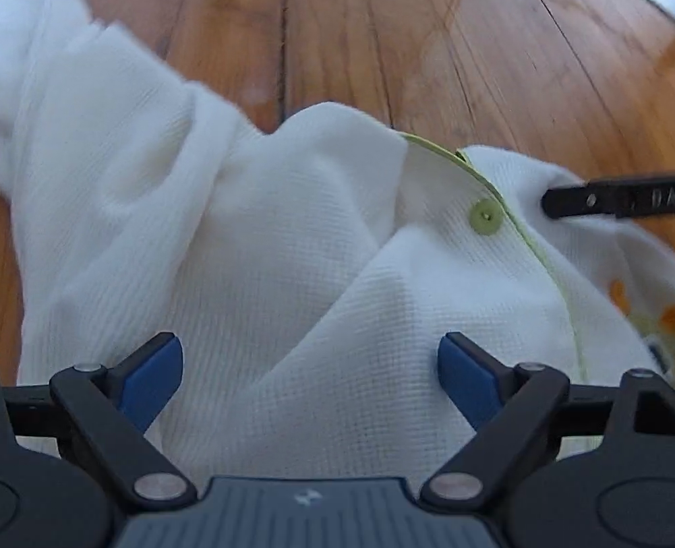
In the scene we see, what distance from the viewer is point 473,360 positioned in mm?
126

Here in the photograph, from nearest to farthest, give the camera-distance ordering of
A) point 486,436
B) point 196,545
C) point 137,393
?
point 196,545 < point 486,436 < point 137,393

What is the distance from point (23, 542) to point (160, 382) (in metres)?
0.08

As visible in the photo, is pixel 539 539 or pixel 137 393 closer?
pixel 539 539

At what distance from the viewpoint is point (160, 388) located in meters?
0.12

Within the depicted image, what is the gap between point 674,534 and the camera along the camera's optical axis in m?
0.05

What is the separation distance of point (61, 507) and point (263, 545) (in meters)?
0.03

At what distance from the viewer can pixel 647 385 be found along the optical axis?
0.09 meters

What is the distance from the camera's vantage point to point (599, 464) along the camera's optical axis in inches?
2.57

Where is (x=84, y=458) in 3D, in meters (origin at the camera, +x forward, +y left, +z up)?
(0.076, 0.044, -0.033)

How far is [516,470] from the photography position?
0.238 ft

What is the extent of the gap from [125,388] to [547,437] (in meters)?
0.09

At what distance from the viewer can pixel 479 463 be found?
0.232 feet

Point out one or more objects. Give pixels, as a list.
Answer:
- white garment [246, 239]
- green button [485, 214]

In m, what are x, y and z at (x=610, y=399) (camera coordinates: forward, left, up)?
(0.091, -0.057, -0.027)

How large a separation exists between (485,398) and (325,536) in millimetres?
72

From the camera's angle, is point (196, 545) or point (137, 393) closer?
point (196, 545)

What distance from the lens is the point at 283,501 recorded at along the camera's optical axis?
0.201 feet
